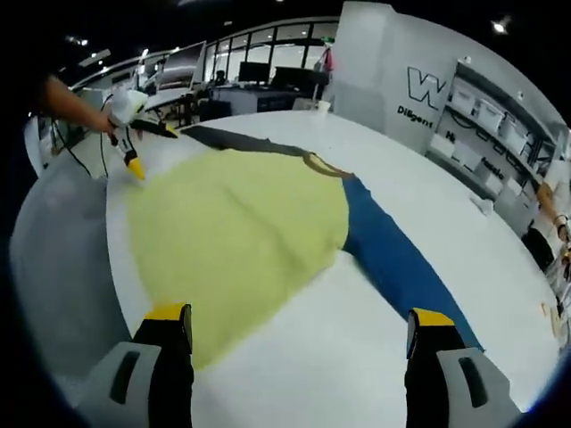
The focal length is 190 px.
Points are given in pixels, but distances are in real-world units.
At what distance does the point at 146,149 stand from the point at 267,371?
0.618 meters

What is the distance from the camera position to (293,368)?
0.136 metres

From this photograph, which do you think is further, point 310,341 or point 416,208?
point 416,208

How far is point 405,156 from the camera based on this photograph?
67.7 cm

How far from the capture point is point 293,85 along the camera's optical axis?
7.604 feet

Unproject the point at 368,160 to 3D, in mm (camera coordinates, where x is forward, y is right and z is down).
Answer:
(515, 217, -187)

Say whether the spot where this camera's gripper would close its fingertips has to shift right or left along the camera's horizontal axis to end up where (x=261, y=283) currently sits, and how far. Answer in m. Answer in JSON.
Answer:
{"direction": "left", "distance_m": 0.048}

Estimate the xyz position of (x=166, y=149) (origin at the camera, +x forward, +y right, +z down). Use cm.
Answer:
(40.9, -36.1, -20.8)

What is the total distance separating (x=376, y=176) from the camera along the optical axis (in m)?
0.447

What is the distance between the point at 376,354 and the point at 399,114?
2.730 metres

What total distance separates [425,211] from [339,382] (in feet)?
1.313

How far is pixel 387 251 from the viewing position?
0.840 feet

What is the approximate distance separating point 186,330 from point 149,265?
0.522 ft

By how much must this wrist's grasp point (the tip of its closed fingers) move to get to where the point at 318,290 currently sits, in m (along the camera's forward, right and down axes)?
(0.075, 0.014, 0.020)

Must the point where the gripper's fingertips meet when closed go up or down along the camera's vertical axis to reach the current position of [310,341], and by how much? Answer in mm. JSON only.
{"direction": "down", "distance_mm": 59}

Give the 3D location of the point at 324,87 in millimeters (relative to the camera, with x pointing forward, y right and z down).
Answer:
(2219, 419, -1981)

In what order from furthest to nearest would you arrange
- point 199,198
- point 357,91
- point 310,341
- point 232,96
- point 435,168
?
1. point 232,96
2. point 357,91
3. point 435,168
4. point 199,198
5. point 310,341

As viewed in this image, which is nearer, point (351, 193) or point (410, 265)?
point (410, 265)

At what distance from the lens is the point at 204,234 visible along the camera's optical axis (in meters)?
0.228

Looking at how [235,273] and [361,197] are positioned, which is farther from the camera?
[361,197]

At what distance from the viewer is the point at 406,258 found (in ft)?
0.827

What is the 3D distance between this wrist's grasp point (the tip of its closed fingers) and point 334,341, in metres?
0.076

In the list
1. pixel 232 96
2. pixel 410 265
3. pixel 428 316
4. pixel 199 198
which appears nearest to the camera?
pixel 428 316

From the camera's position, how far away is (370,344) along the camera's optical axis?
159 millimetres

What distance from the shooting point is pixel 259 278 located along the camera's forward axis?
0.199m

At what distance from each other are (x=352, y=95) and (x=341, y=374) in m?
1.424

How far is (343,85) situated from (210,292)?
1383 millimetres
